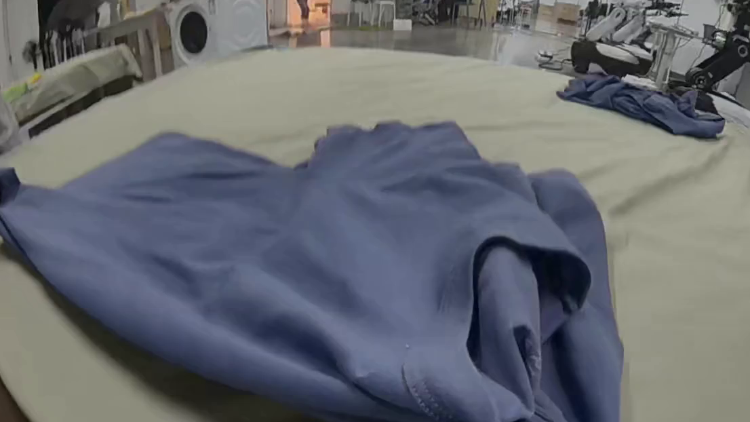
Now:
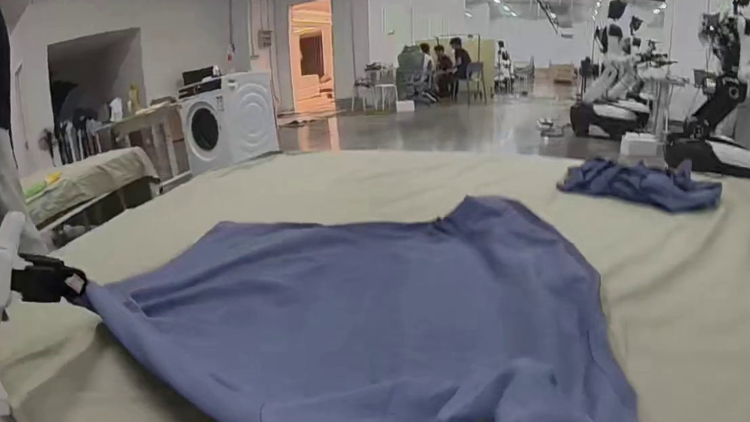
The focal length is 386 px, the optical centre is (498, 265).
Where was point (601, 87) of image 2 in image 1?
[606, 27]
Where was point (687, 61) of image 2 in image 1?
[699, 15]
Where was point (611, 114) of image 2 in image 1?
[613, 55]
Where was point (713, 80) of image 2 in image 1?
[723, 35]
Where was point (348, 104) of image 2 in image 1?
[343, 19]
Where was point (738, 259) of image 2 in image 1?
[737, 185]
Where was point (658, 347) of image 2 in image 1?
[656, 239]
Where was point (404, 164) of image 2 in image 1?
[397, 61]
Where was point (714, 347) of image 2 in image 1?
[714, 251]
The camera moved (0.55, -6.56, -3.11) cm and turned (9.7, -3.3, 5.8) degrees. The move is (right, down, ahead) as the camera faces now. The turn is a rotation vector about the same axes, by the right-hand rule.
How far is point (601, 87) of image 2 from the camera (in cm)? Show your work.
Match in image 1: (606, 27)
Lens distortion: too large to triangulate
Estimated depth ≈ 380.5 cm
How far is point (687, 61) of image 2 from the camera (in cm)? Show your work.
Match in image 1: (699, 15)
Lens distortion: too large to triangulate
Estimated depth ≈ 498.8 cm
